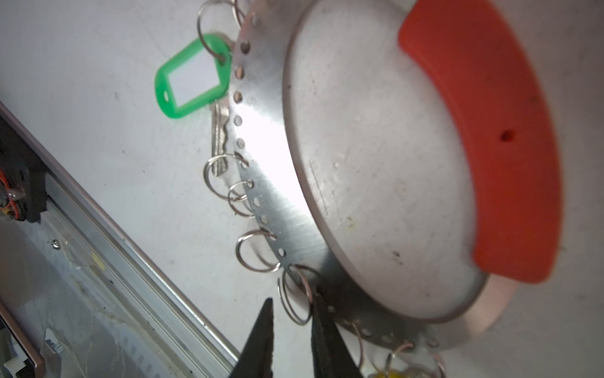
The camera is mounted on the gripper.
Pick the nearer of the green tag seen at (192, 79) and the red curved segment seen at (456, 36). red curved segment
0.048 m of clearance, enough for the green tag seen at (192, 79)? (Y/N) Y
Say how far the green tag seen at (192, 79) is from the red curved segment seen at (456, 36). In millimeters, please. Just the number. 95
